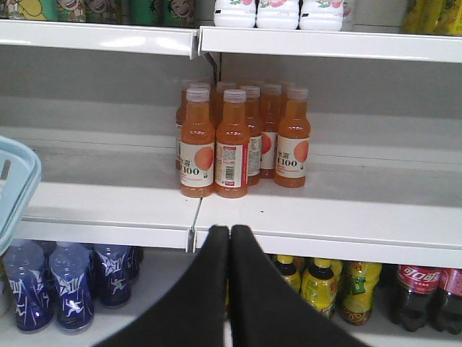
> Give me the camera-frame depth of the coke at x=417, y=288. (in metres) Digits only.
0.727
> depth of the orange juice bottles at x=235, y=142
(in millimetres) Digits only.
632
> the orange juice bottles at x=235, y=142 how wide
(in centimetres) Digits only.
5.8
